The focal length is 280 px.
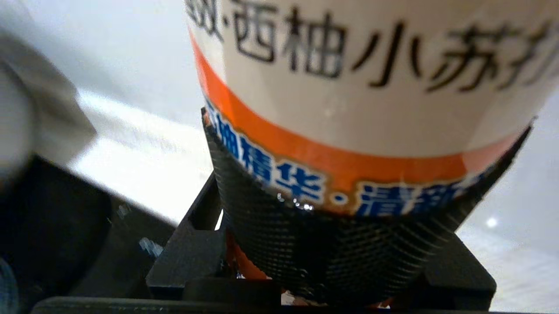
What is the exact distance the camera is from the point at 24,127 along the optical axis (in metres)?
0.231

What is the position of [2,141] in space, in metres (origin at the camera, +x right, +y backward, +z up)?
(-0.213, -0.215, 0.015)

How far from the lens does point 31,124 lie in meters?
0.238

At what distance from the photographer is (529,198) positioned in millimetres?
190

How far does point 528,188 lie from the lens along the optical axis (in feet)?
0.610

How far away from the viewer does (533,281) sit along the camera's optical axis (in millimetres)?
207

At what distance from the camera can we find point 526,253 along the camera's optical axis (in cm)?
20.8

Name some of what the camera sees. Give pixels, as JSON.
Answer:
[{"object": "bottle", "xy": [371, 87]}]

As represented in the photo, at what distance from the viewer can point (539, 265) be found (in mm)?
206

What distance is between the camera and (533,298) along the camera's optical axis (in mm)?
207
